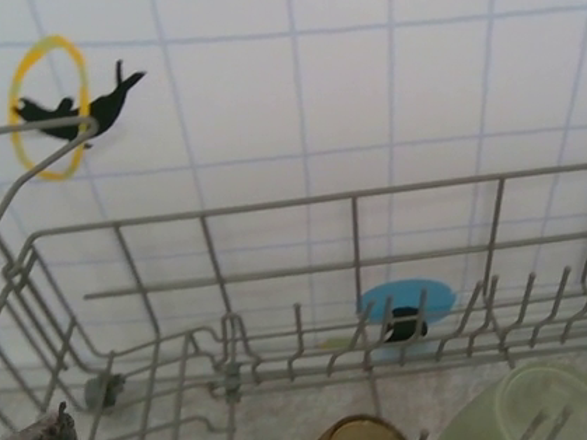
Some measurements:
[request] From the camera, how far is the spot at [48, 292]?
Options: 92.7 centimetres | 48.2 centimetres
[reply] 48.2 centimetres
[request] What is the distance between the camera and the spot at [289, 310]?
Options: 49.1 centimetres | 34.0 centimetres
[reply] 49.1 centimetres
[request] At what distance from the camera does the spot at [418, 419] appear?
Options: 42.2 centimetres | 75.3 centimetres
[reply] 42.2 centimetres
[request] Guess how far the spot at [178, 62] is from the lens.
Options: 35.9 centimetres | 57.6 centimetres | 148.1 centimetres | 92.4 centimetres
[reply] 35.9 centimetres
